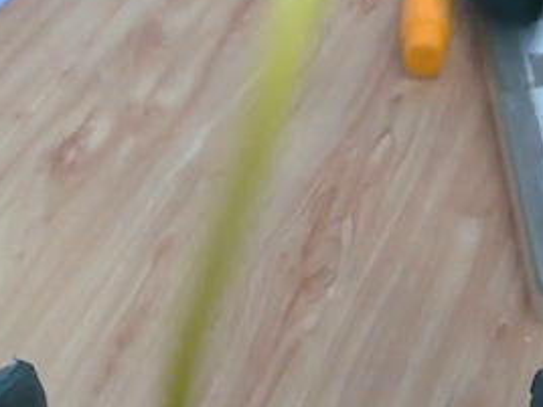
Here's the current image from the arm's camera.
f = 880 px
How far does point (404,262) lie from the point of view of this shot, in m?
0.46 m
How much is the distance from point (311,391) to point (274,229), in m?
0.11 m
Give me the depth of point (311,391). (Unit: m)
0.42 m
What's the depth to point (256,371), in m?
0.43 m
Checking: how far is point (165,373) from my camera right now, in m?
0.44 m
